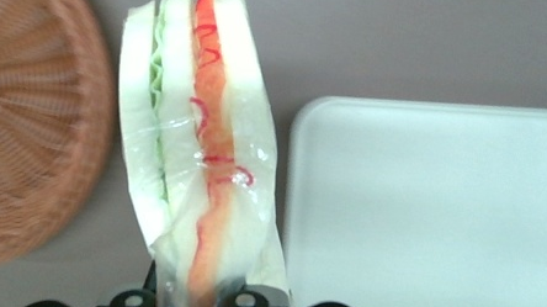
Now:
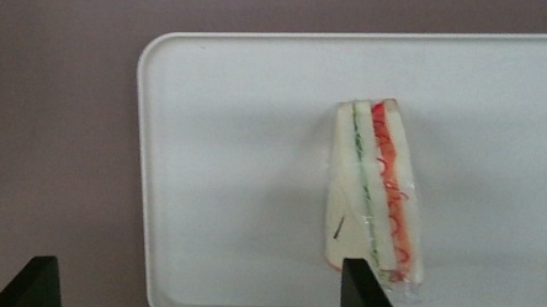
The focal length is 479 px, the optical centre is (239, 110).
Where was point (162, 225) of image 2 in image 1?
[300, 282]
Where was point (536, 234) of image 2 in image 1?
out of view
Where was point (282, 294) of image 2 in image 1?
out of view
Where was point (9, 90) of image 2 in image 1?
hidden
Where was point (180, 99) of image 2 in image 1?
[334, 163]
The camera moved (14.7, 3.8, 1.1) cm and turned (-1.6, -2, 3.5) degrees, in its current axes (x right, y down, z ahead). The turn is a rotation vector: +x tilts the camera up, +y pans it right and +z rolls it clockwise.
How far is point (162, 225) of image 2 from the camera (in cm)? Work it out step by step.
Match in image 1: (300, 282)
Lens distortion: small
Without the rotation = (300, 282) rotated by (1.6, 2, -3.5) degrees = (326, 263)
Shift in x = 326 − 162 = 164 px
Pixels from centre = 326 − 239 = 87 px
Depth = (focal length × move right − pixels from centre × move ahead) ÷ shift = (479 × 14.7 − 87 × 1.1) ÷ 164 = (7041.3 − 95.7) ÷ 164 = 6945.6 ÷ 164 = 42.4 cm
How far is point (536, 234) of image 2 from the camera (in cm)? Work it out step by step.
Match in image 1: out of view, so can't triangulate
Estimated depth ≈ 40.3 cm
